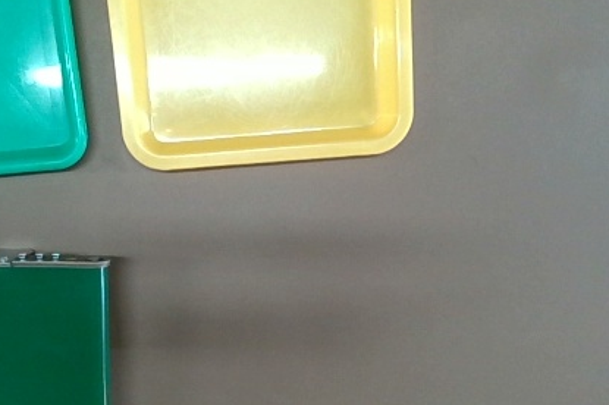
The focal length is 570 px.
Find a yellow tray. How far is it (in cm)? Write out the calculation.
Position in the image: (254, 22)
Endpoints: (110, 31), (412, 22)
Size in pixels = √((412 − 110)² + (31 − 22)²) = 302 px
Physical size ≈ 26.6 cm
Distance = focal length × physical size ÷ size in pixels = 570 × 26.6 ÷ 302 = 50.2 cm
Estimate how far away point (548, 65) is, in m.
0.538
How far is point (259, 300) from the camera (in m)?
0.570
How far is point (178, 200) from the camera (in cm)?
54.8
